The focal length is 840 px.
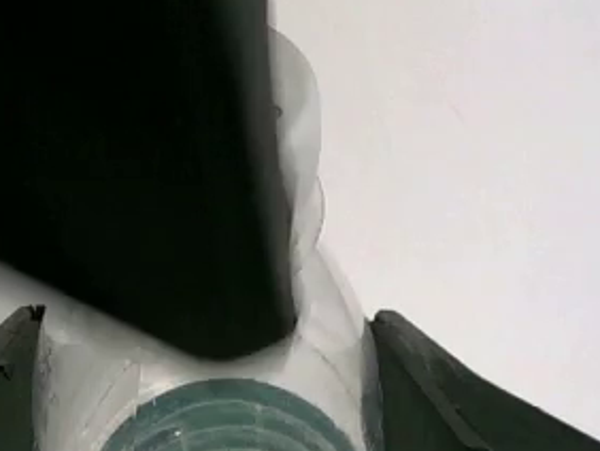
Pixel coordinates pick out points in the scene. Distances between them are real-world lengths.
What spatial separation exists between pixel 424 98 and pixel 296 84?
0.260 feet

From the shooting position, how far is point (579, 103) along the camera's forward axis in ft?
1.742

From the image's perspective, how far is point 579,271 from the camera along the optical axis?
1.704 ft

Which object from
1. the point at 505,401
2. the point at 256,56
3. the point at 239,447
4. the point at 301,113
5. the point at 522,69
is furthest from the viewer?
the point at 522,69

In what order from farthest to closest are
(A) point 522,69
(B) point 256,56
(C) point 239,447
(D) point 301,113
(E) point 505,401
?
(A) point 522,69
(D) point 301,113
(C) point 239,447
(E) point 505,401
(B) point 256,56

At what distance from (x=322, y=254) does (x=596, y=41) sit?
0.230 meters

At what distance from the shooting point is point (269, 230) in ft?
0.205

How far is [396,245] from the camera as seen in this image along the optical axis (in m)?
0.484

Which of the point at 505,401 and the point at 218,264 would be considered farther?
the point at 505,401

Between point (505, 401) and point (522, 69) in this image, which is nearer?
point (505, 401)

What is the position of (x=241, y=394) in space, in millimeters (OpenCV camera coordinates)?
(-9, 25, 122)

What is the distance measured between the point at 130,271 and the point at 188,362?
14mm

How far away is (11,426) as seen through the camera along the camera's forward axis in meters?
0.110

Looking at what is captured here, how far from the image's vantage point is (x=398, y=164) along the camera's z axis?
1.605 ft

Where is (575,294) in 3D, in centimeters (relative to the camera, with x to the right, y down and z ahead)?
(16.3, 4.1, 51.7)

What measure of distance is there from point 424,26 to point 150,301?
18.04 inches

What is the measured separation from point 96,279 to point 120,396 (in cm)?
5.8

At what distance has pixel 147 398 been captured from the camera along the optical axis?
0.394ft

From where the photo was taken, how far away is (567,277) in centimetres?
51.6

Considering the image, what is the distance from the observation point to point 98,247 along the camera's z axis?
65 millimetres

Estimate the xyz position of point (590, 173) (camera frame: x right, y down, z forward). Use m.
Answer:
(0.177, -0.032, 0.528)

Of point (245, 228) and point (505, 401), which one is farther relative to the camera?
point (505, 401)
